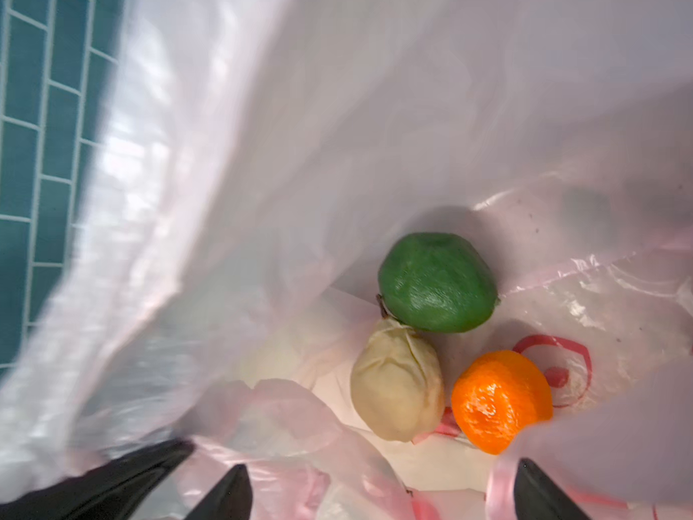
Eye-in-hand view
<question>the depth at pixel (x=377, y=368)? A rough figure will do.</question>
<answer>around 230 millimetres</answer>
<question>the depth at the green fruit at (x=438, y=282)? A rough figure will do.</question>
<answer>around 218 millimetres</answer>
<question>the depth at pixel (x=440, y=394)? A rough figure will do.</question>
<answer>around 223 millimetres</answer>
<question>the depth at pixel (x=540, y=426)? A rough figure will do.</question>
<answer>around 181 millimetres</answer>
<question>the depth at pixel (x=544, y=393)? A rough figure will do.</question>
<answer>around 188 millimetres</answer>
